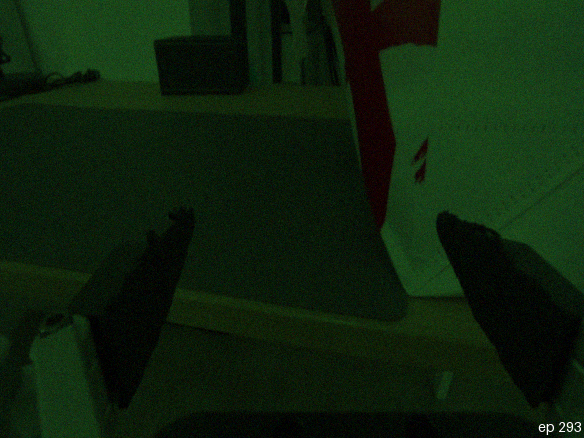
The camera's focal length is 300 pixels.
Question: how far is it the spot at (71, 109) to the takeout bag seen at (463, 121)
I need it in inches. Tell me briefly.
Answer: About 29.0 in.

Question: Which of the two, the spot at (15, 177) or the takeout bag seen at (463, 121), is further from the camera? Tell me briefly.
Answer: The spot at (15, 177).

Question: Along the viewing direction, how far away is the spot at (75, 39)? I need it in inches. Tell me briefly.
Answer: Around 34.5 in.

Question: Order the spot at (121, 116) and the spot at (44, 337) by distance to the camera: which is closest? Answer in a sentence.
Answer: It looks like the spot at (44, 337) is nearer.

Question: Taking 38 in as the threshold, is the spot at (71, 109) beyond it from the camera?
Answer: No.

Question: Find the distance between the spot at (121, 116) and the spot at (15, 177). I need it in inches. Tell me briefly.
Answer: roughly 8.9 in

